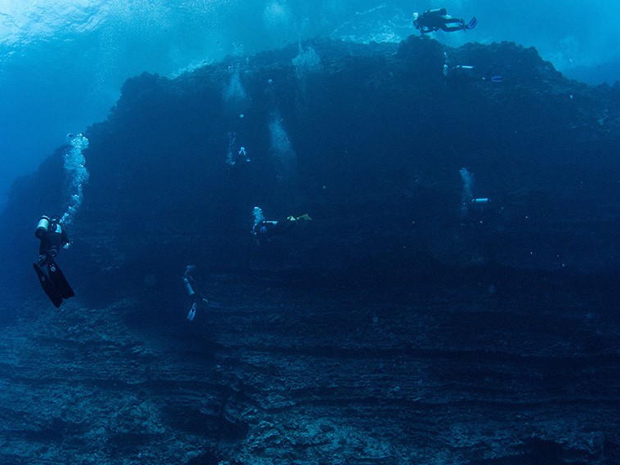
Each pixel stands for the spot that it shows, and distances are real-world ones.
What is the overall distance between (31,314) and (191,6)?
36.0 meters

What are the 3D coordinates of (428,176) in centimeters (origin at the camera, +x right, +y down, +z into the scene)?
(382, -179, 1150)

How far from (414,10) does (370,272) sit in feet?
117

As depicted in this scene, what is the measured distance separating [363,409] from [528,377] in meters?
3.85

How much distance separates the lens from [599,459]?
6.86m

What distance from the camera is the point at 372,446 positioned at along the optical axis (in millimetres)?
7608

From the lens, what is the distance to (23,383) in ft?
37.6

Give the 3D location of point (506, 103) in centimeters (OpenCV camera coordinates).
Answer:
(677, -444, 1222)

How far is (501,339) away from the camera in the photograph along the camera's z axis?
8698 mm

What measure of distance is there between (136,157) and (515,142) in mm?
14510

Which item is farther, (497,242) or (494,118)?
(494,118)

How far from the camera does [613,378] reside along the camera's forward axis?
7.87m

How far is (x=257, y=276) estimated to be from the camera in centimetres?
1125

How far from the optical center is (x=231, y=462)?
7.88 meters

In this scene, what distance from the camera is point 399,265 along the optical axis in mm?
10233

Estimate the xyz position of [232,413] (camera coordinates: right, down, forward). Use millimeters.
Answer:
(-1872, 4361, 8673)

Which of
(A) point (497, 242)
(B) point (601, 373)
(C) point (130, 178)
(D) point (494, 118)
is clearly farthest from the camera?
(C) point (130, 178)

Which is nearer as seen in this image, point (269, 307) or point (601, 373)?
point (601, 373)

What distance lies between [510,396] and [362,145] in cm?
867

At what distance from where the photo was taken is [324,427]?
315 inches

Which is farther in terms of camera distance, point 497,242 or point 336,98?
point 336,98

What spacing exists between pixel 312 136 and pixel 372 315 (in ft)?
23.2

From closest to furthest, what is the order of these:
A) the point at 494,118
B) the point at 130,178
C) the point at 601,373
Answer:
the point at 601,373 < the point at 494,118 < the point at 130,178
